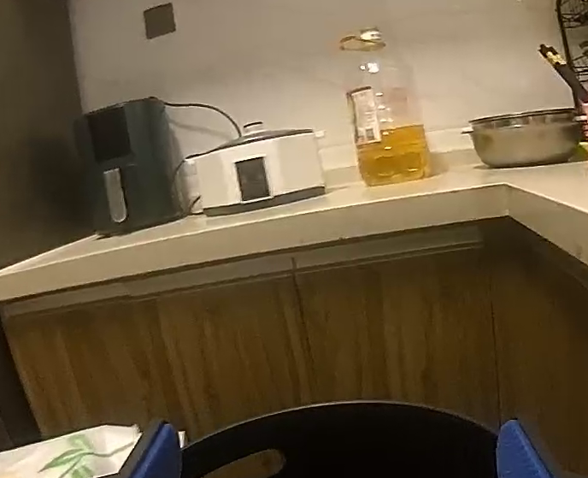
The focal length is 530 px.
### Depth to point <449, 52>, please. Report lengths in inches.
49.1 inches

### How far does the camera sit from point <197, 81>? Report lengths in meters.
1.359 meters

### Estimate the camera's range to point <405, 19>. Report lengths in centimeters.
125.1 centimeters

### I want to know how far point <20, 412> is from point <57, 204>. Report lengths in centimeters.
53.1 centimeters

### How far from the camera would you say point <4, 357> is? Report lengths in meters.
0.954 meters

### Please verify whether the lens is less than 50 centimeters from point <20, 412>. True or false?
False

